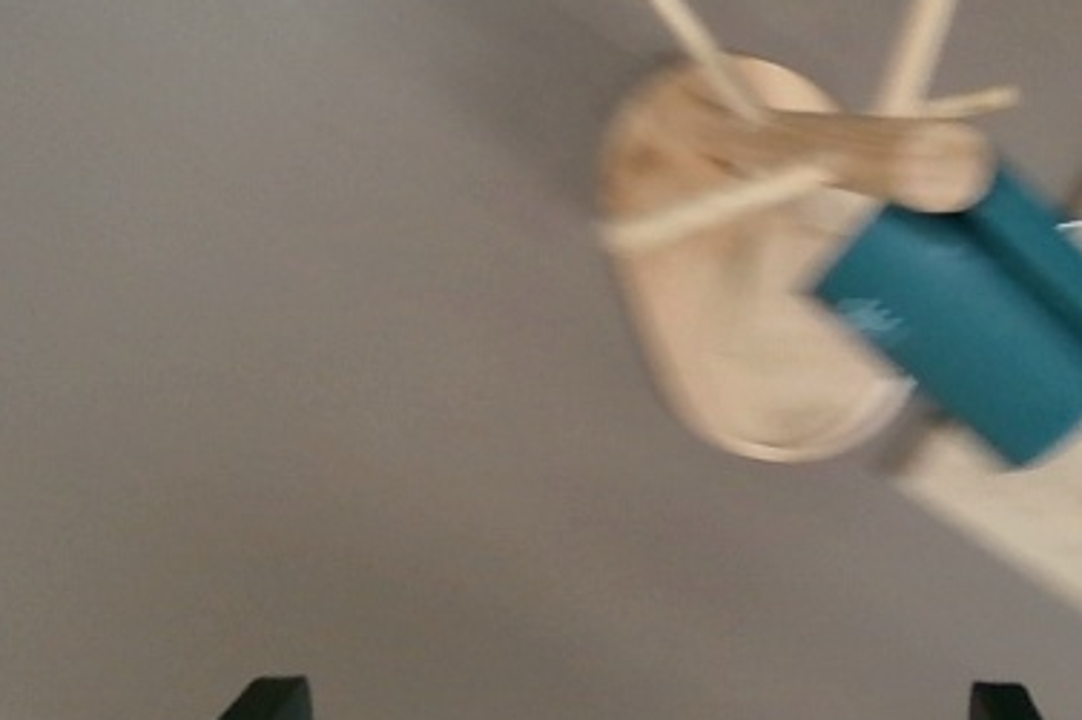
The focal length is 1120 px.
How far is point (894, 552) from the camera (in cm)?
64.1
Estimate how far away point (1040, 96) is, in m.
0.605
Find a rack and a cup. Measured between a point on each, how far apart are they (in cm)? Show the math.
Rack: pixel (744, 388), depth ~ 59.2 cm
Cup: pixel (974, 316), depth ~ 30.9 cm
Gap in the image plane ~ 6.5 cm
Depth gap = 59.2 - 30.9 = 28.3 cm
Distance = sqrt(gap in the image plane**2 + depth gap**2) = sqrt(6.5**2 + 28.3**2) = 29.0 cm
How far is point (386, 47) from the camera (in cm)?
52.7
